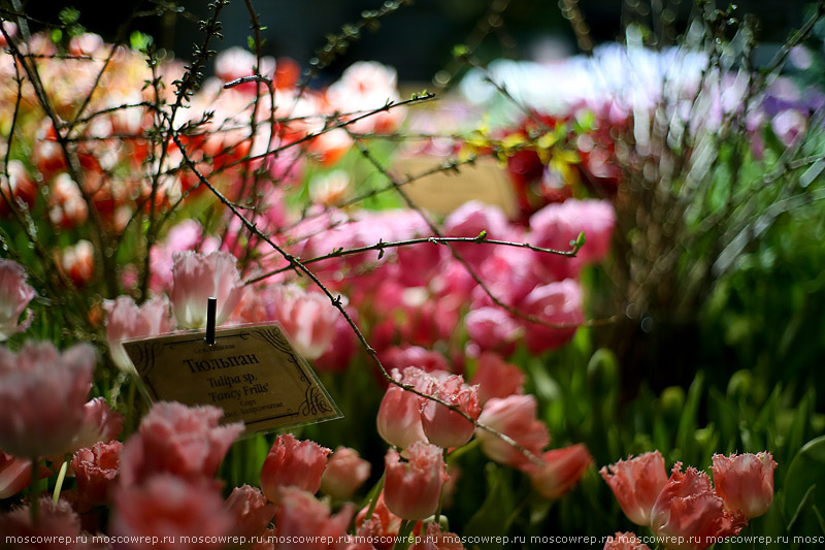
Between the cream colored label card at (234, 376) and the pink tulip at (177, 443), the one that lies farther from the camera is the cream colored label card.
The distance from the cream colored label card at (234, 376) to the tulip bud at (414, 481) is 14.9 centimeters.
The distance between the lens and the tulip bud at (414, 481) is 72.2 centimeters.
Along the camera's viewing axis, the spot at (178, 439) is 58.9 centimeters out.
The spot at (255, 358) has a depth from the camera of 78.5 centimeters.
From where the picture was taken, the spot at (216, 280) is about 80.0 centimeters away.
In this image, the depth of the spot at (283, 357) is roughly 79.8 centimeters.
